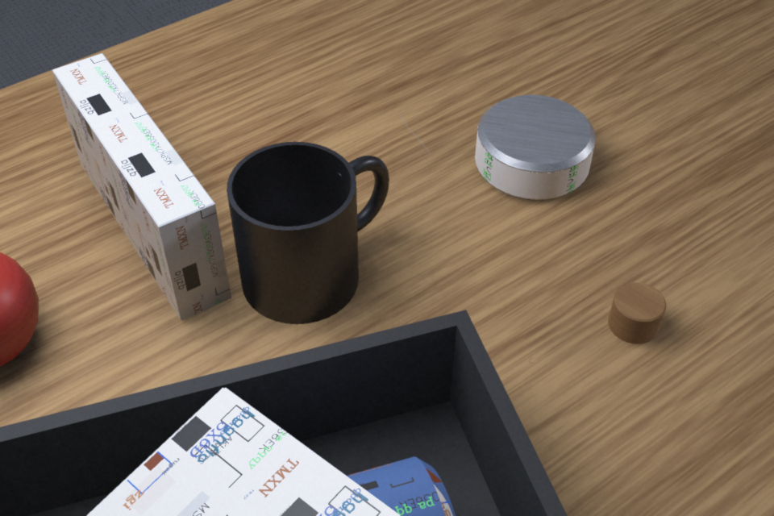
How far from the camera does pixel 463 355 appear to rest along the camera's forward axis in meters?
0.531

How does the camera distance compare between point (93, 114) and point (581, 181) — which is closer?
point (93, 114)

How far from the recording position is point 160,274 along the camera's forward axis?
0.624 metres

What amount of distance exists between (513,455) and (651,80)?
429 mm

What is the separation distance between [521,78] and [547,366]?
29.1cm

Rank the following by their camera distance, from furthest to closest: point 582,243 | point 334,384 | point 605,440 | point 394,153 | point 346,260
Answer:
point 394,153, point 582,243, point 346,260, point 605,440, point 334,384

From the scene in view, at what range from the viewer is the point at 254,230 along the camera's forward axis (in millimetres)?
571

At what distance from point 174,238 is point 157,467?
0.552 feet

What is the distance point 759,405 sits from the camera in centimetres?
58.6

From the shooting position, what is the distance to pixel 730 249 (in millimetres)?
673

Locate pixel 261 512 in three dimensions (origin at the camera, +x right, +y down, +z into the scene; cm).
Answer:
(-5.3, 10.8, 41.4)

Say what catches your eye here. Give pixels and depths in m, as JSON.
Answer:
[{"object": "mug", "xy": [304, 255], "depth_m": 0.580}, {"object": "cylinder", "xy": [636, 313], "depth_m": 0.602}]

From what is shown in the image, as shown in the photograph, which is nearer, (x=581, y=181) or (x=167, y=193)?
(x=167, y=193)

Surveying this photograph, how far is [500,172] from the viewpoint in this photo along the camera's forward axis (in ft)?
2.275

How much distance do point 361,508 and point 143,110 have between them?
1.112ft

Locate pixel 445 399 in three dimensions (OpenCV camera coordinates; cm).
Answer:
(3.5, 8.4, 58.1)

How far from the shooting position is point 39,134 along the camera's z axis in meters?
0.752

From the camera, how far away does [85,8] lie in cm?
233.6
